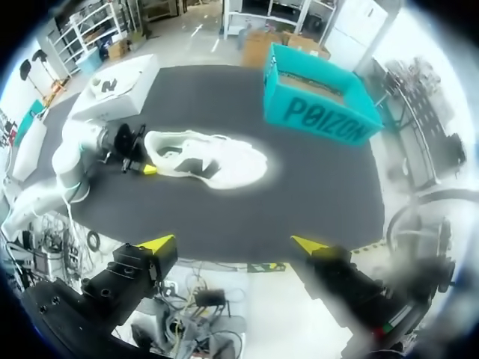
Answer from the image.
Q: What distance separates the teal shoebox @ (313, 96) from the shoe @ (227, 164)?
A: 0.278 m
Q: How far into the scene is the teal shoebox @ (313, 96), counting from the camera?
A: 0.323 m
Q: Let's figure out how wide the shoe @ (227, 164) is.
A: 0.102 m
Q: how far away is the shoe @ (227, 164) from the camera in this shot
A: 0.341 m
